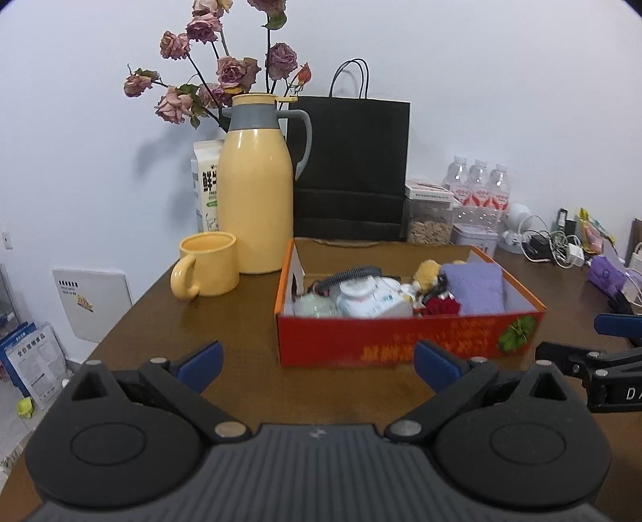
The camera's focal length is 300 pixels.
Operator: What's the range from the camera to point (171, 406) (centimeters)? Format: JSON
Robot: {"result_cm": 6.7}
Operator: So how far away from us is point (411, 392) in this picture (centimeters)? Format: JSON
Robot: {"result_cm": 28.2}
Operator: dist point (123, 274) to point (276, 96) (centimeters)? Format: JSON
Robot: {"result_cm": 77.1}
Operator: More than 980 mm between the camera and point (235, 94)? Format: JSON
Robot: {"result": false}
